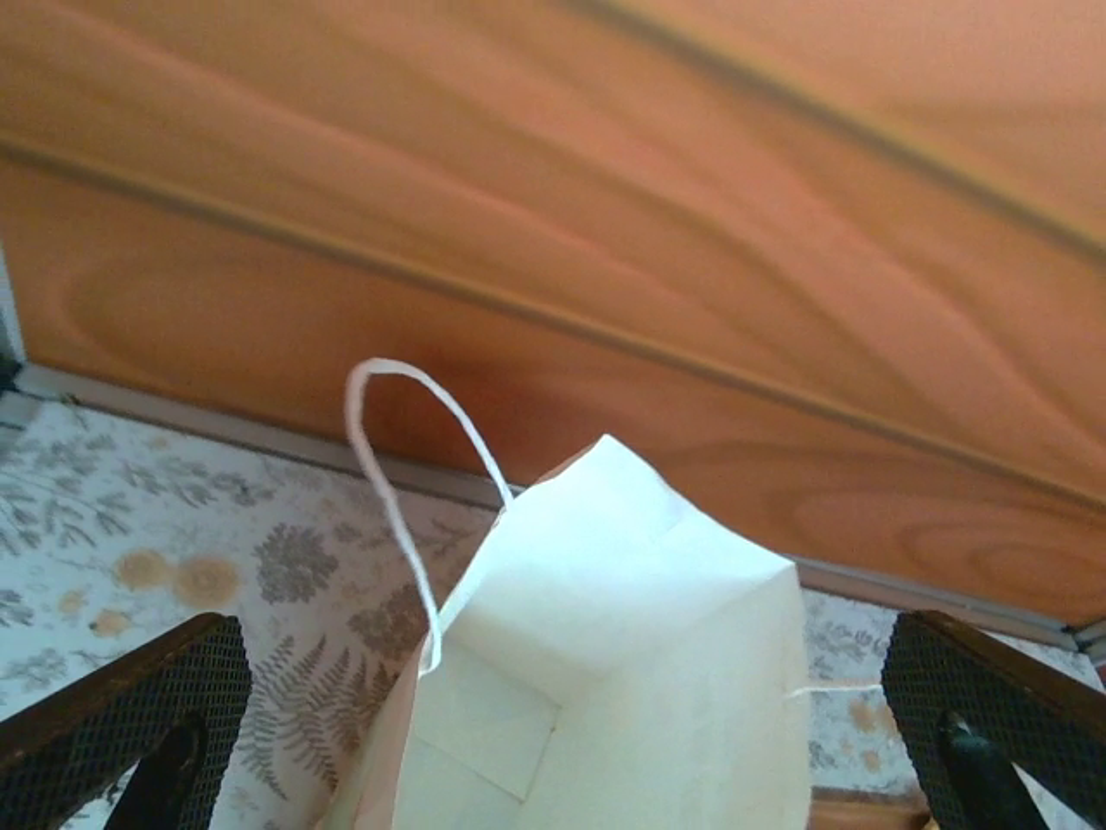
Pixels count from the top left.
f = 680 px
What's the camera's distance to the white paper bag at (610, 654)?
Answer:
42.2 centimetres.
